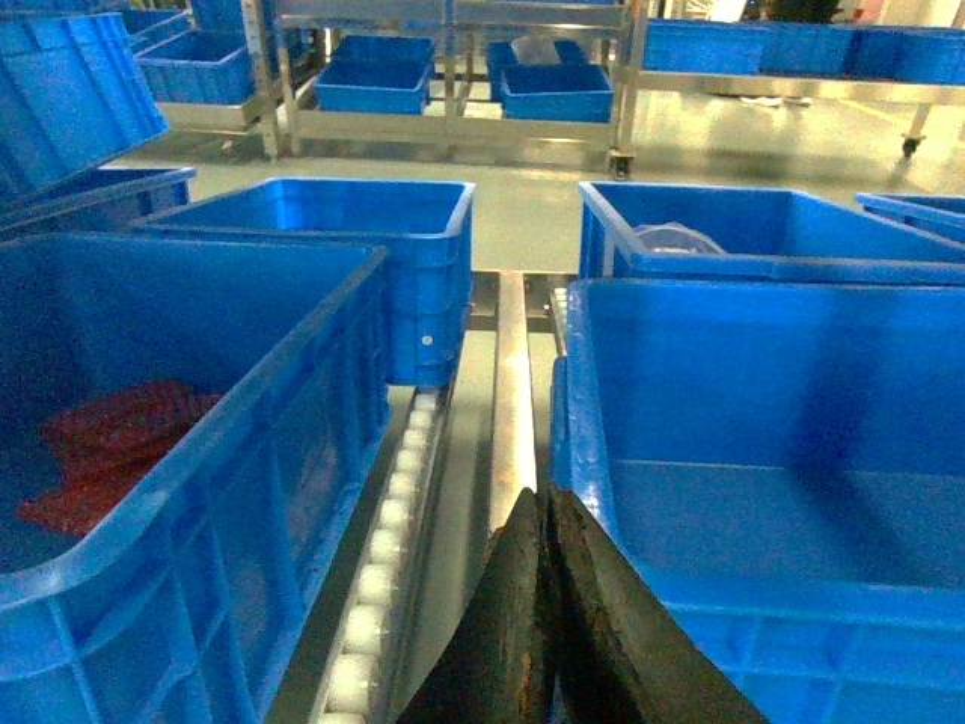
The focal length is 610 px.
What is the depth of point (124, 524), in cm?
18.6
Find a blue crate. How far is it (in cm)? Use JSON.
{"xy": [751, 474], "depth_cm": 52.2}
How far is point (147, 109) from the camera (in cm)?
89.8
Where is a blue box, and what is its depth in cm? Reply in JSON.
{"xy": [778, 234], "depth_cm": 98.4}
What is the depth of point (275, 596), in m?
0.318
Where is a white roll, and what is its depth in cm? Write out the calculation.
Pixel: (353, 682)
Edges: (330, 680), (375, 687)
Apparent span = sqrt((375 - 330)^2 + (687 - 680)^2) = 46 px
Real span: about 2.6 cm
Distance = focal length * real span / apparent span = 610 * 2.6 / 46 = 34.5 cm
